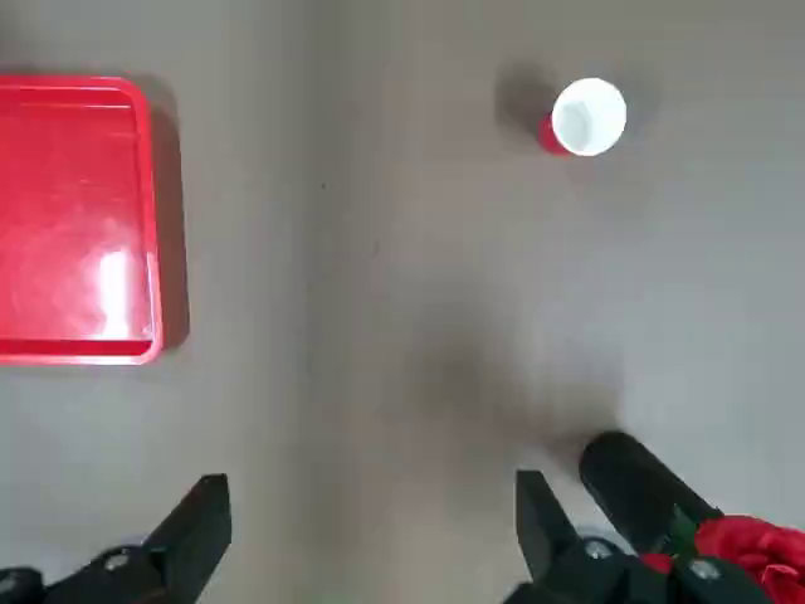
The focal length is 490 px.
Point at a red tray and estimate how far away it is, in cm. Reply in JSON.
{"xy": [79, 271], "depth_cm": 59.9}
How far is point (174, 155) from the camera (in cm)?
57.7
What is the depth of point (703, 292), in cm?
61.3
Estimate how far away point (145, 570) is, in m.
0.093
